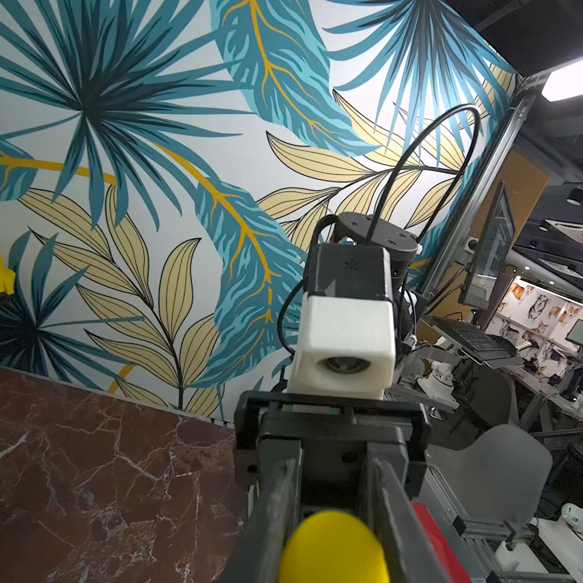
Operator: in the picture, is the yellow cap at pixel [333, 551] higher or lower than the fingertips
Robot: lower
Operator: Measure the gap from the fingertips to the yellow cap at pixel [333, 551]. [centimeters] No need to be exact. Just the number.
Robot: 3
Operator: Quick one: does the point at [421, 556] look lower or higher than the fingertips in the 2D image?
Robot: lower
